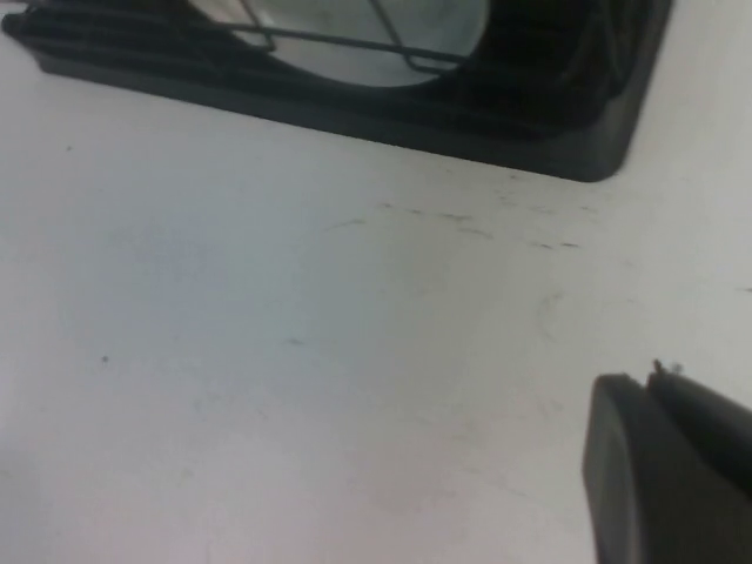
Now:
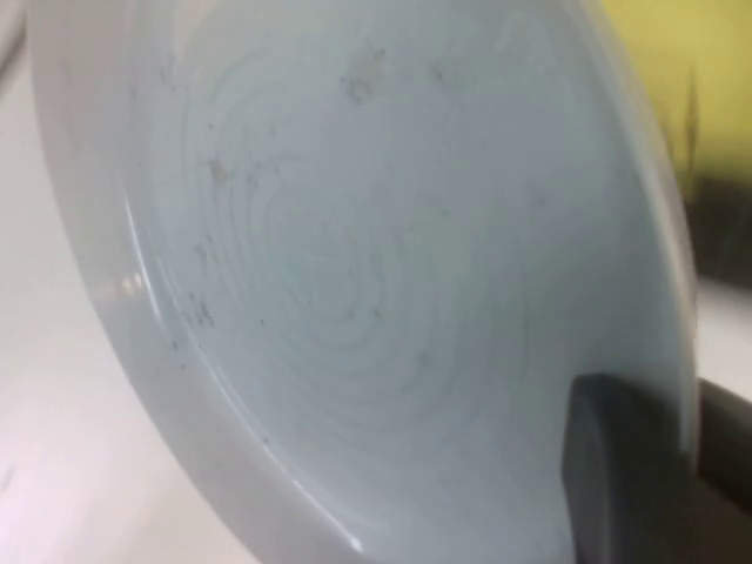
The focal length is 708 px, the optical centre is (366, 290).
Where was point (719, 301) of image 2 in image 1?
[481, 171]
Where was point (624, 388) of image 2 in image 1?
on the gripper
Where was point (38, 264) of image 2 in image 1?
out of view
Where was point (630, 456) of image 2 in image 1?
on the gripper
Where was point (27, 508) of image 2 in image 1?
out of view
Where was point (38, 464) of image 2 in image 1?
out of view
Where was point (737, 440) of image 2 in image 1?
on the gripper
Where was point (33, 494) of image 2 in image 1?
out of view
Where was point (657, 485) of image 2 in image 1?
on the gripper
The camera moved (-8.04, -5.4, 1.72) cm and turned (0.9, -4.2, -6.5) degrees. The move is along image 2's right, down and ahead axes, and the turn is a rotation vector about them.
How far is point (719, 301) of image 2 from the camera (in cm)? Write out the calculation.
Same point in image 1: (481, 171)
Lens distortion: small
Corrected for the turn = (481, 171) rotated by (-0.9, 4.2, 6.5) degrees = (547, 198)
Disparity in x = 547 - 719 = -172 px
Pixels from centre = 547 - 366 = 181 px
Depth = (focal length * move right - pixels from centre * move ahead) / disparity = (708 * (-8.04) - 181 * 1.72) / (-172) = (-5692.32 - 311.32) / (-172) = -6003.64 / (-172) = 34.9 cm
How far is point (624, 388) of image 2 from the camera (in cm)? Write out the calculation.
Same point in image 1: it moves with the camera, so can't triangulate
Depth ~ 10.7 cm
